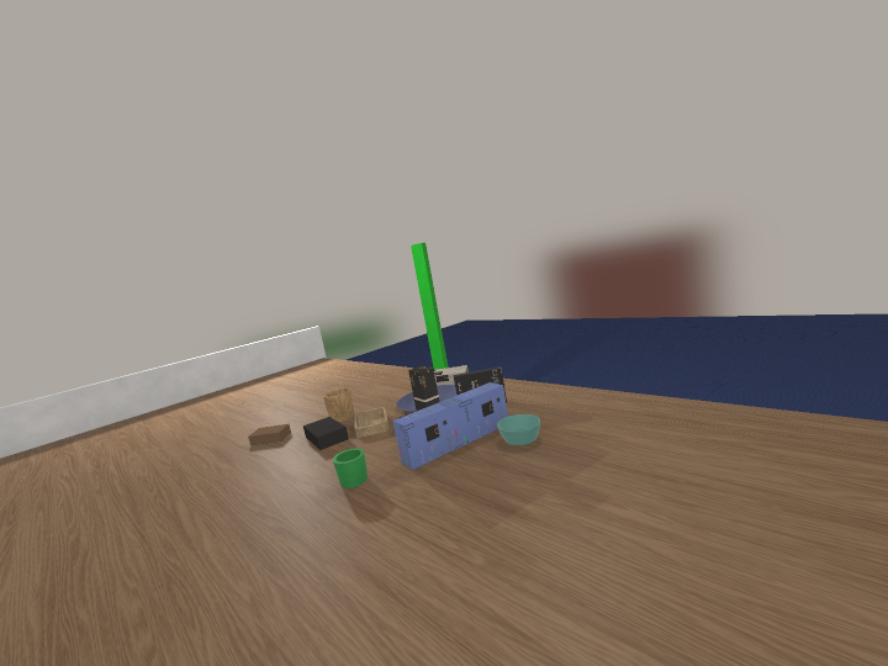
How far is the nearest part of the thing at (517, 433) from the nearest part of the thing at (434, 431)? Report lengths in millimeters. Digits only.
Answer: 24
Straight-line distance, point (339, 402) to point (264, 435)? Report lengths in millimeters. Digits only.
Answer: 164
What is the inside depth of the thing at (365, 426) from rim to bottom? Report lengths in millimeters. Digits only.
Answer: 14
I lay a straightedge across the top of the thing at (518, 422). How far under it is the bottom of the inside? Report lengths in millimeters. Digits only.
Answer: 24
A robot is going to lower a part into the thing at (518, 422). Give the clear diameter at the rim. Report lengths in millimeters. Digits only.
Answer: 67
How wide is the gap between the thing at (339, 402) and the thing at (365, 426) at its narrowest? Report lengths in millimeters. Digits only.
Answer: 36
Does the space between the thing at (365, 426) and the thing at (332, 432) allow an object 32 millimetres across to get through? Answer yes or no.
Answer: No
